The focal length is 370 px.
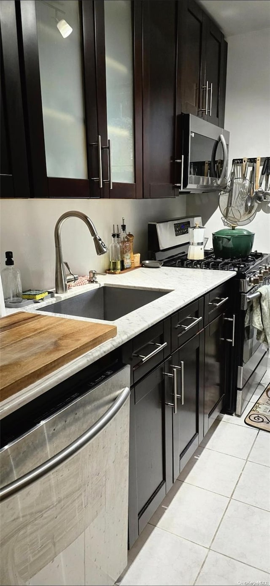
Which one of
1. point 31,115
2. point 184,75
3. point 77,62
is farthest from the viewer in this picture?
point 184,75

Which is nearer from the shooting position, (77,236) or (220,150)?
(77,236)

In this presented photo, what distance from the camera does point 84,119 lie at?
1.13 m

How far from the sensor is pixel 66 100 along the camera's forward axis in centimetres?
103

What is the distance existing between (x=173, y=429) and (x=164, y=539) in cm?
51

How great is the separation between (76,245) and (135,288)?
1.08 feet

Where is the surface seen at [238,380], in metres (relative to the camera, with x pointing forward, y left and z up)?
(1.88, -0.53, -0.44)

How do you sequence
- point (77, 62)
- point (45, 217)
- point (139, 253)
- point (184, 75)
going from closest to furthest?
point (77, 62) → point (45, 217) → point (184, 75) → point (139, 253)

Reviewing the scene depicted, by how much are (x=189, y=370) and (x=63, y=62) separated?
1073 mm

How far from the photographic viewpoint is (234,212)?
2.03m

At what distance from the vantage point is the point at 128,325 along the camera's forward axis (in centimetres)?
102

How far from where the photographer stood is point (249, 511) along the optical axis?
1220 millimetres

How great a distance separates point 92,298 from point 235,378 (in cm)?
90

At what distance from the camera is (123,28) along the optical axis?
1.04 metres

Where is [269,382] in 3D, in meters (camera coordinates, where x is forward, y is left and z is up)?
(2.29, -0.83, -0.55)

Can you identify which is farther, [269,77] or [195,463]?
[269,77]

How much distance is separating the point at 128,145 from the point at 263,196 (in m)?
1.20

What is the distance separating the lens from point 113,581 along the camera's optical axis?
418 mm

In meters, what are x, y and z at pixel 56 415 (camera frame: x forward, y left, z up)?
(0.66, 0.14, -0.22)

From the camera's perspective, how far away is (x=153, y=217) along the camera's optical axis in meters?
2.19

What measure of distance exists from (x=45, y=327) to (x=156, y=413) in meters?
0.48

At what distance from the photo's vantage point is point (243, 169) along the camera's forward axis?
2.35 m

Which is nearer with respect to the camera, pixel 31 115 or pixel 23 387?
pixel 23 387
